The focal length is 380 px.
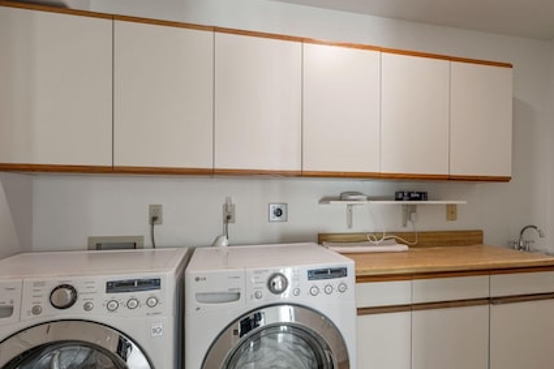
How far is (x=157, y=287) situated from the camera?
1.42 meters

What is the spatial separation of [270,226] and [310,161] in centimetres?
52

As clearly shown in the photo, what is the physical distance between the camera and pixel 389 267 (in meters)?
1.81

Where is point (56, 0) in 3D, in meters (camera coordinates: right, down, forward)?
(-1.00, -0.84, 1.97)

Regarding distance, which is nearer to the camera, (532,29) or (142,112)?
(142,112)

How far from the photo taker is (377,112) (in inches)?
87.6

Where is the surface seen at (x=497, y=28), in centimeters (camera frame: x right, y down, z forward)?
(162, -114, 271)

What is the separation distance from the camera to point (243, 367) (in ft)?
4.95

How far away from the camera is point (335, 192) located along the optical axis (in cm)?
250

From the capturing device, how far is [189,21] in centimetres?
243

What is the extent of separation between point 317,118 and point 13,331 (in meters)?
1.61

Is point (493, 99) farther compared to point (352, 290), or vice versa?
point (493, 99)

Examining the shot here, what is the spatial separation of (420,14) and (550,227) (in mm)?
1901

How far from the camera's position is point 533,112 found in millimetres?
2819

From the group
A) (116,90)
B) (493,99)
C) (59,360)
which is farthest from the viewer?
(493,99)

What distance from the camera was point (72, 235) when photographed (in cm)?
222

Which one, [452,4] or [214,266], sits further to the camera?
[452,4]

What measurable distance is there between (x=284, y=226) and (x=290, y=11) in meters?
1.37

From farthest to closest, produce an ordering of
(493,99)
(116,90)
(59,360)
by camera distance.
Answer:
1. (493,99)
2. (116,90)
3. (59,360)

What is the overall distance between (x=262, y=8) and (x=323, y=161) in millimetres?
1080

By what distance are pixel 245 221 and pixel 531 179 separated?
7.29 feet

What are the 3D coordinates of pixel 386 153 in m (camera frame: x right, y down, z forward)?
(0.66, -0.18, 2.23)

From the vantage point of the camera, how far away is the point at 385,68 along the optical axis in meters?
2.25
